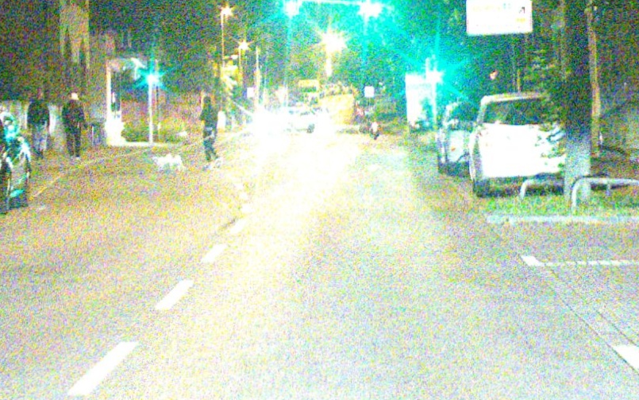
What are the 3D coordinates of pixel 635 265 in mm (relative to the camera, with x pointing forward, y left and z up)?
(23835, -2773, -565)

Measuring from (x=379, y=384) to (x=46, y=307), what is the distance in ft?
18.1

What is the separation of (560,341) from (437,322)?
6.06ft

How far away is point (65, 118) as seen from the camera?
7145cm

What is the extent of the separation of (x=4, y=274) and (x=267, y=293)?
126 inches

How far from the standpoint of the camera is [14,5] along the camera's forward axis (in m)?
74.2

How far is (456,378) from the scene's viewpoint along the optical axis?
14774 mm

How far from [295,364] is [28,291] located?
20.0 ft

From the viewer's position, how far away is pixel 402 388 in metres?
14.2

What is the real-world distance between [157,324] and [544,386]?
4.39 m

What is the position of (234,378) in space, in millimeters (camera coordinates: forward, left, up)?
(14686, 455, -956)

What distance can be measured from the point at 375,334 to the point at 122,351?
194 cm

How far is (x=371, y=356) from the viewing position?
622 inches

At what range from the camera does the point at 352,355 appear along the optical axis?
15.9m

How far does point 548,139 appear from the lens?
139 ft

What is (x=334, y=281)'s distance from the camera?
72.4 ft

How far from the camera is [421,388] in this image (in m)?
14.3

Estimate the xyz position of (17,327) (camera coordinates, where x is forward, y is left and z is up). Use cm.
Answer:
(1810, 200, -84)
